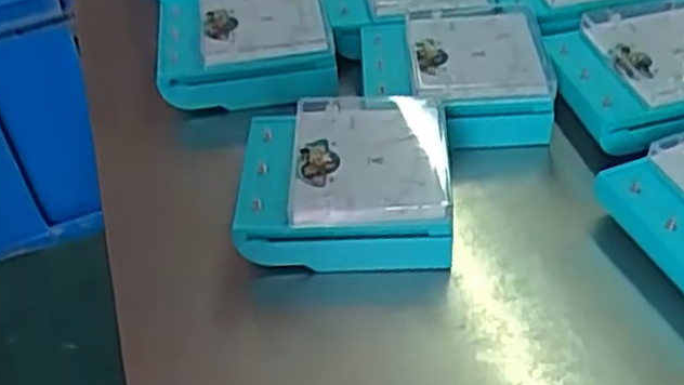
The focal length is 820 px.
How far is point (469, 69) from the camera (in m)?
0.513
